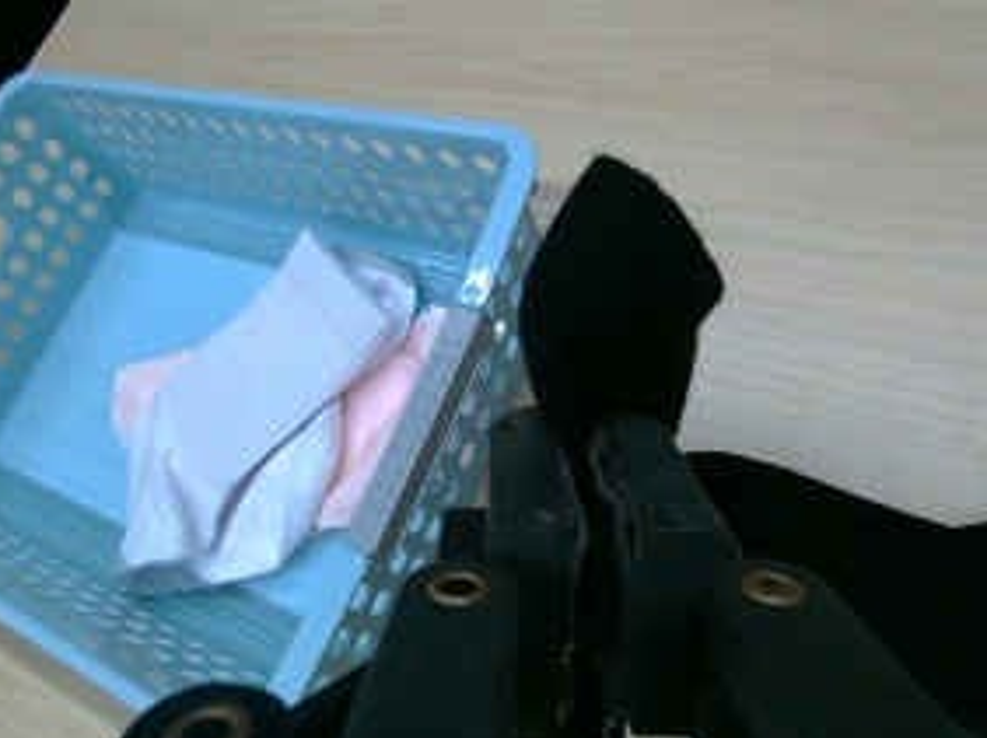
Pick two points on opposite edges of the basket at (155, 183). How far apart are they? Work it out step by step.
Actual size ≈ 21.0 cm
Edges: (14, 627), (353, 108)
Size in pixels = √((353 − 14)² + (627 − 108)²) = 620 px
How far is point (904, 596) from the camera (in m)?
0.236
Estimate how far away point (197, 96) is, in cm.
31.1
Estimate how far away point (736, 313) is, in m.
0.291
